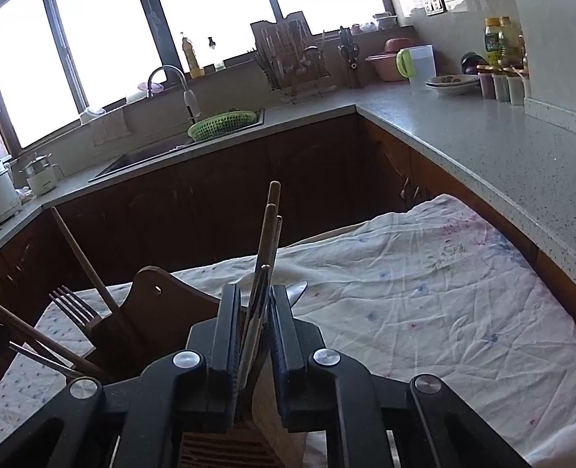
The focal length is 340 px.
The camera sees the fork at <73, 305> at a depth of 0.22 metres.
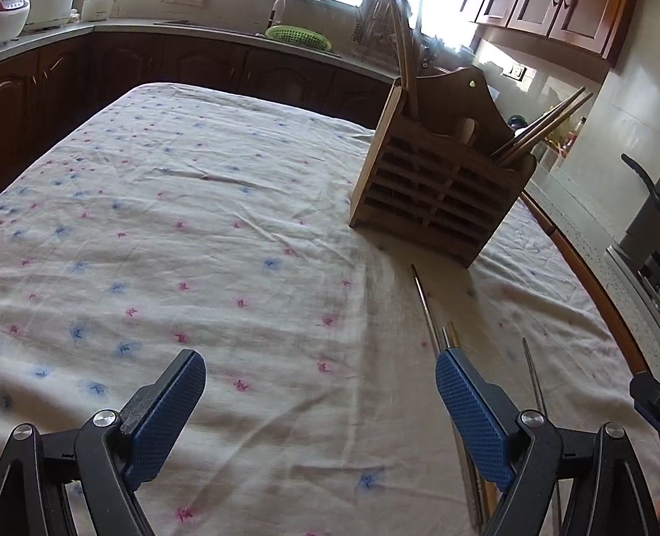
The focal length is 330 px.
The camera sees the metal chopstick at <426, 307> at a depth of 0.26 metres.
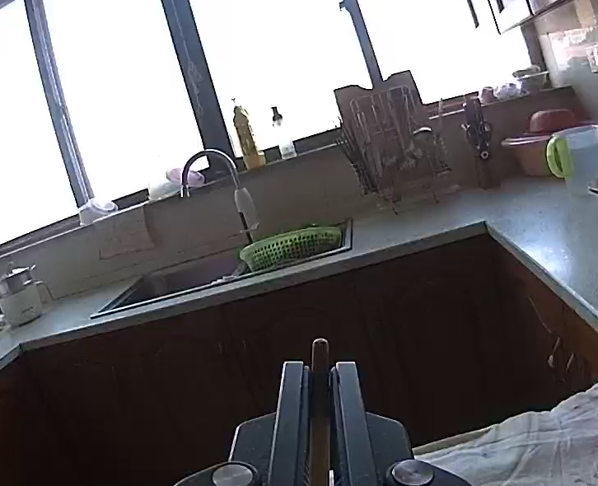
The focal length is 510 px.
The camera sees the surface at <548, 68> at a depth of 1.70 metres.
